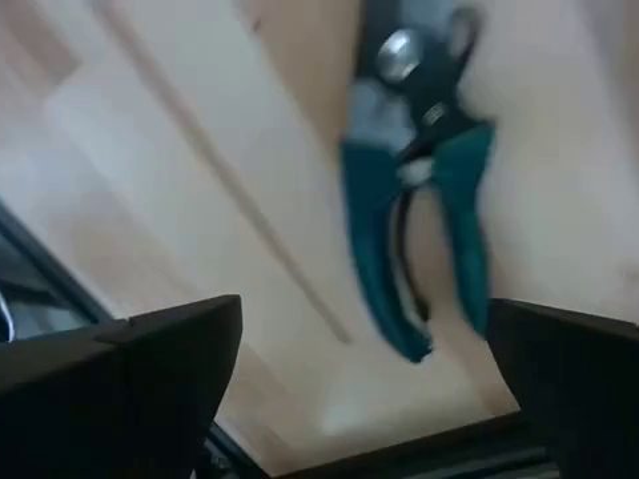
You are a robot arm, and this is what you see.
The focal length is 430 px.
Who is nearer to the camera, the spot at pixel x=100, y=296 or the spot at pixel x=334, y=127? The spot at pixel x=334, y=127
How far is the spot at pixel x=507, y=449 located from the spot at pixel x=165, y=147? 20.8 centimeters
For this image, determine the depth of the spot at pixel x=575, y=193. 15.4 centimeters
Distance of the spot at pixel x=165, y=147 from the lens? 17.0 centimeters
